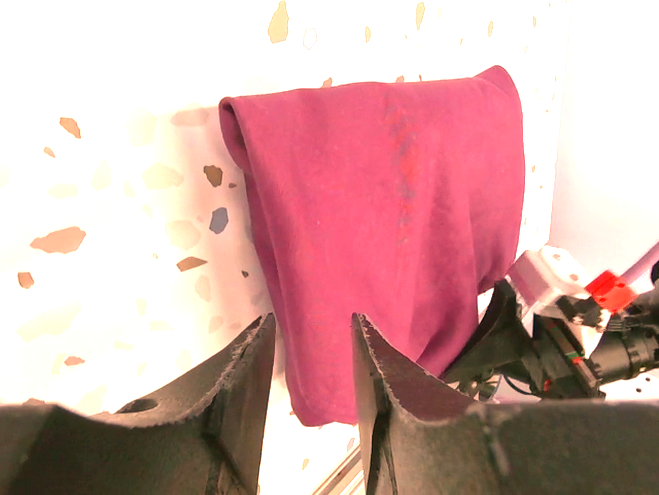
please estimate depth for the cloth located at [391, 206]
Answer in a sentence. The distance between the camera and the cloth located at [391, 206] comes out to 9.6 inches.
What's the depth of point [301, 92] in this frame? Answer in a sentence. In camera coordinates, point [301, 92] has a depth of 8.4 inches.
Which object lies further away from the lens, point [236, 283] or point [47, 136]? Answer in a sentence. Of point [236, 283] and point [47, 136], the more remote from the camera is point [236, 283].
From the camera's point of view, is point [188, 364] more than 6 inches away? yes
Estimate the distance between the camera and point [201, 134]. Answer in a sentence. The distance between the lens and point [201, 134] is 8.5 inches.
